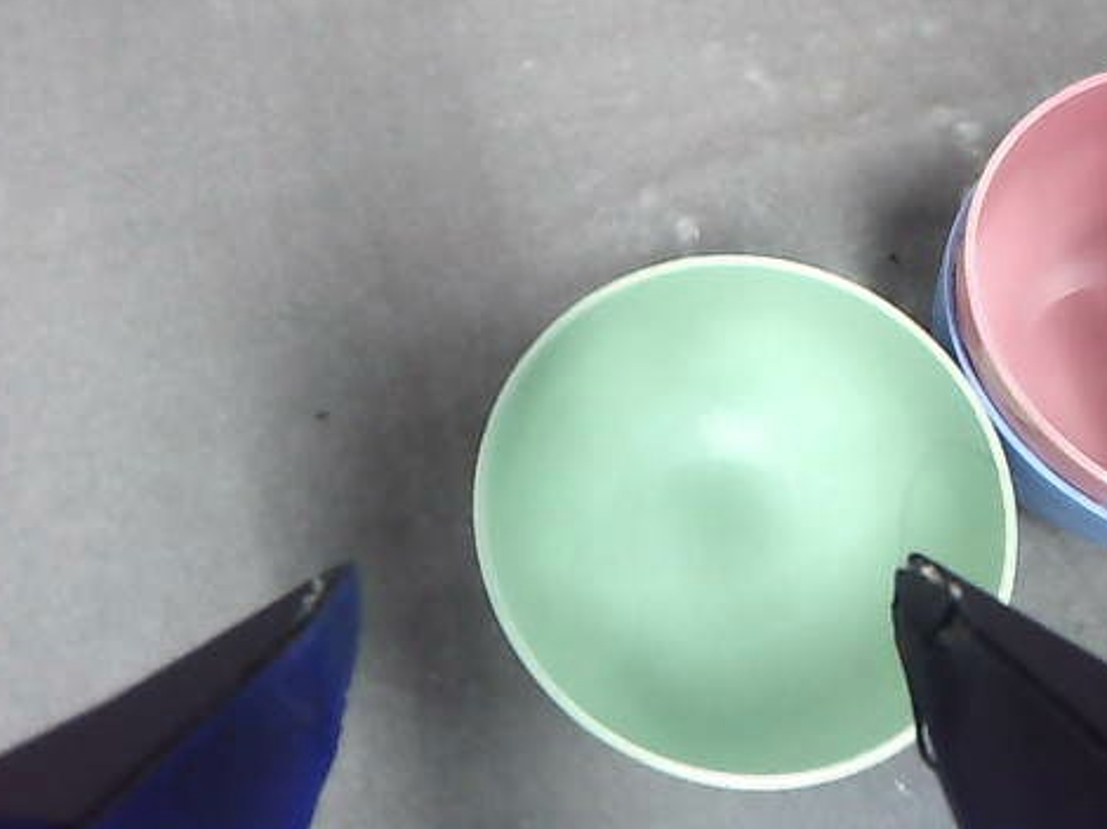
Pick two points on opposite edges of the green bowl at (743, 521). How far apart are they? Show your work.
Real span ≈ 15.1 cm
Opposite edges: (593, 733), (882, 303)
Span in the image = √((882 - 593)² + (733 - 303)²) = 518 px
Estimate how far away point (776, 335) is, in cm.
34.4
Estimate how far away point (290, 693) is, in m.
0.107
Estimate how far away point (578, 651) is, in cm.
30.8
